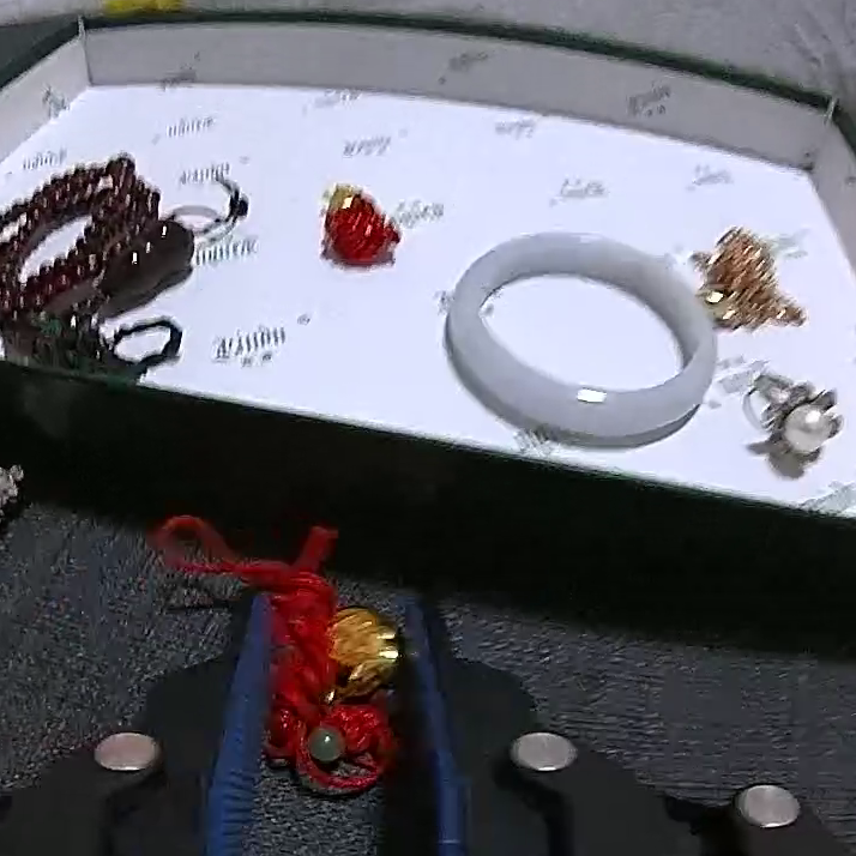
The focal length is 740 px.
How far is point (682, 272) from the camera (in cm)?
20.0
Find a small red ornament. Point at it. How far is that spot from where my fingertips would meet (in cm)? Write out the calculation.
Where the fingertips would meet: at (344, 632), depth ~ 12.9 cm
Small red ornament: at (361, 237), depth ~ 20.0 cm
Ahead = object depth - fingertip depth = 20.0 - 12.9 = 7.1 cm
Right of the fingertips ~ 0.5 cm
Down from the fingertips ~ -8.9 cm
Straight-line distance = sqrt(ahead**2 + right**2 + down**2) = sqrt(7.1**2 + 0.5**2 + (-8.9)**2) = 11.4 cm
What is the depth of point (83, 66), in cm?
29.9
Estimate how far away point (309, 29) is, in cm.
26.8
